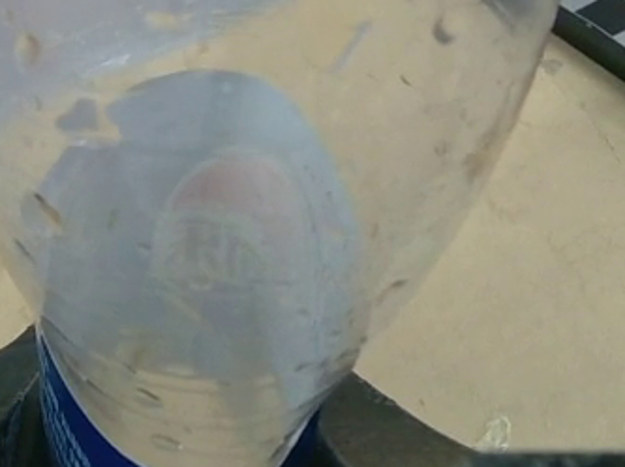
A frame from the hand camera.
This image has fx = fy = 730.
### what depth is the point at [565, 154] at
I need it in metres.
0.481

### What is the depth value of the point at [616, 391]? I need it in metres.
0.389

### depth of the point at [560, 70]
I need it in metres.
0.526

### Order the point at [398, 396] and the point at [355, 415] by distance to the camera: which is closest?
point at [355, 415]

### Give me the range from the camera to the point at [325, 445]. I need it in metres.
0.078

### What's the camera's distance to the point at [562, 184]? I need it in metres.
0.467

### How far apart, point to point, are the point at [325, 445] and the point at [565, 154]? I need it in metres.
0.439

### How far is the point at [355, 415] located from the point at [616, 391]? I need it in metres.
0.339

